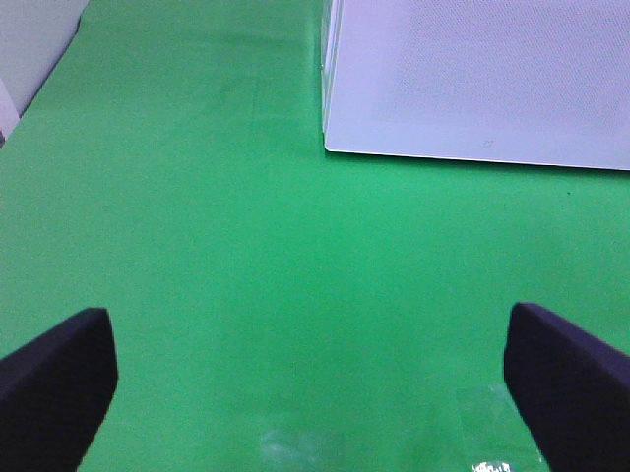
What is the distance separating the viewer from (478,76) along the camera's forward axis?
0.47m

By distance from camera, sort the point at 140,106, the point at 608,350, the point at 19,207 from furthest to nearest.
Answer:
the point at 140,106 > the point at 19,207 > the point at 608,350

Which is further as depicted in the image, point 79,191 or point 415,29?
point 79,191

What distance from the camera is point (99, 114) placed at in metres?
0.57

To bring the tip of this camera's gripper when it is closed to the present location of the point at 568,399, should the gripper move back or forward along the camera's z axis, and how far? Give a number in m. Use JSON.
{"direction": "back", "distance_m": 0.023}

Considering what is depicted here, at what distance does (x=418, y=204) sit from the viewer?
1.651 feet

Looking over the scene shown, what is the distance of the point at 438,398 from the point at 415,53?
0.30 meters

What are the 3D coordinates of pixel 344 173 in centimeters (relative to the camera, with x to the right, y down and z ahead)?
(3.4, -4.5, 52.8)

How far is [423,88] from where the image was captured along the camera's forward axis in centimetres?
47.7

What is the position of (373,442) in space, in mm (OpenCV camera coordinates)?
(42, 160, 342)

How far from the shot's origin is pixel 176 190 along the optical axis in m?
0.50

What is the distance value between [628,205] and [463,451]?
0.34 m

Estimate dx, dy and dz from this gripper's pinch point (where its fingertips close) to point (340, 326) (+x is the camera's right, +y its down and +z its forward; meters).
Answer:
(0.022, 0.061, 0.281)

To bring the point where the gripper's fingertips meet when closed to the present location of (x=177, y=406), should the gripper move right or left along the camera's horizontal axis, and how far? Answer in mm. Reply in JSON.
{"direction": "left", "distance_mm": 97}

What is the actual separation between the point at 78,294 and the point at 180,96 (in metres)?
0.29

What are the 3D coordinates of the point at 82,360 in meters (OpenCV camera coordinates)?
(-0.049, 0.031, 0.104)

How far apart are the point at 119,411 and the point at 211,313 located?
0.316 feet

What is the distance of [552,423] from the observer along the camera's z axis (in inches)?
4.04

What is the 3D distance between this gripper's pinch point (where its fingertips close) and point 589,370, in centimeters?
5.9

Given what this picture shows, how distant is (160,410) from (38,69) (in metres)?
0.47

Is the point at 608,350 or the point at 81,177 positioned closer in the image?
the point at 608,350

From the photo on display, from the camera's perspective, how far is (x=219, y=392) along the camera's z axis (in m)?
0.36

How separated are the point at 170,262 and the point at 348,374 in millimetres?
185

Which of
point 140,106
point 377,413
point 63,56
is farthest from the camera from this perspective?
point 63,56

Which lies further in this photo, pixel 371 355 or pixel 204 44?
pixel 204 44

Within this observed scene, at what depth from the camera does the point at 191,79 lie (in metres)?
0.63

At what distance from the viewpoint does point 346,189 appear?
0.51m
